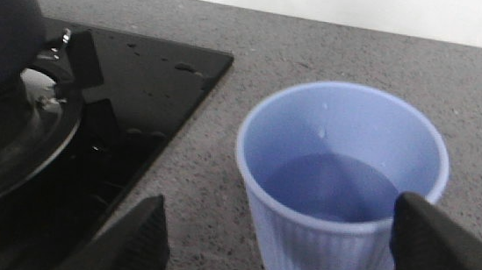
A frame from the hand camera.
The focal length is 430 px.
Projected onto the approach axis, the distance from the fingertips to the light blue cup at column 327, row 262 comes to 3.1 cm.
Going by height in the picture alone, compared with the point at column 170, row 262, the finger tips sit higher.
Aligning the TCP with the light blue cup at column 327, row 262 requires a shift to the right.
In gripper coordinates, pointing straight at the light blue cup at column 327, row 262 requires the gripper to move down.
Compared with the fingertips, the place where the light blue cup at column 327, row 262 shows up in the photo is lower.
